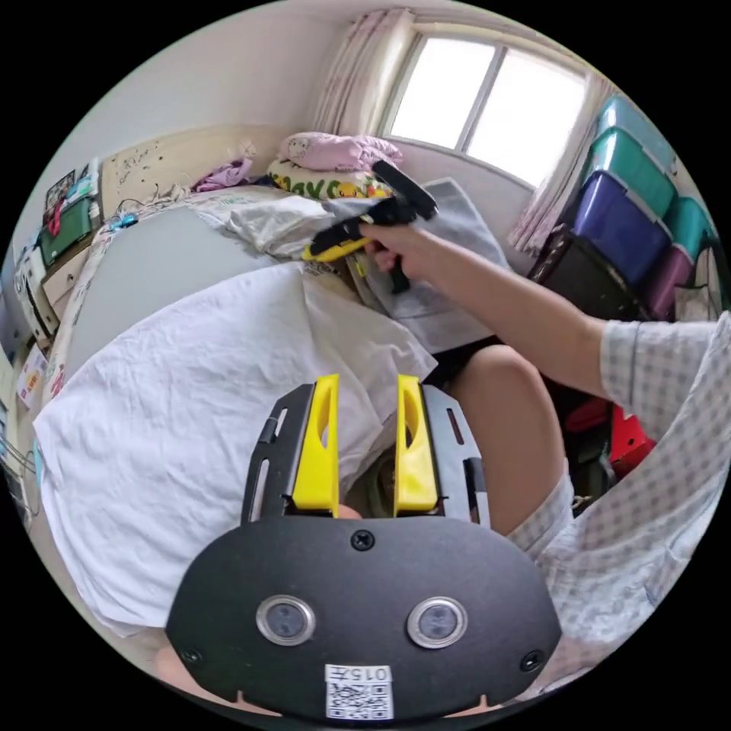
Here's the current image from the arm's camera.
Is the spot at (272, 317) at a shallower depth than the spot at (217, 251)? Yep
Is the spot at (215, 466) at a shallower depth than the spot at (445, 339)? Yep
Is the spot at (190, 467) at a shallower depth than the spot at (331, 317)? Yep
